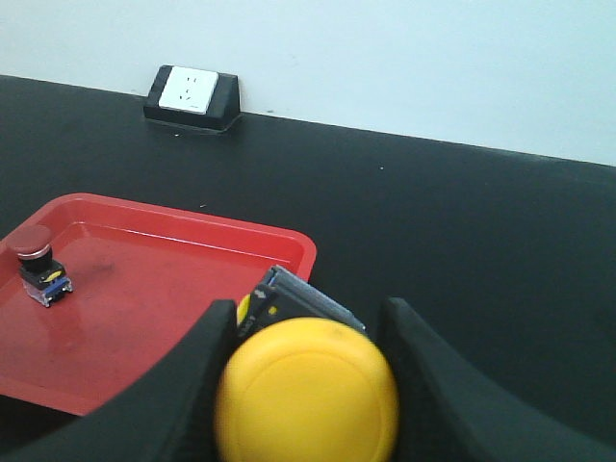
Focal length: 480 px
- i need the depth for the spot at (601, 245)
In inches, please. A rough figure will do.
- 24in.
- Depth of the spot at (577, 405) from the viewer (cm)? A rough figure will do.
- 42cm from the camera.
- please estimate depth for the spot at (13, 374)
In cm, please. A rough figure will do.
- I'd estimate 41cm.
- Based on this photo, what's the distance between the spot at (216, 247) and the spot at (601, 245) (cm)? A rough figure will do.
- Around 48cm, point to point.
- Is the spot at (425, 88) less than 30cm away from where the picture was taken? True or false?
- false
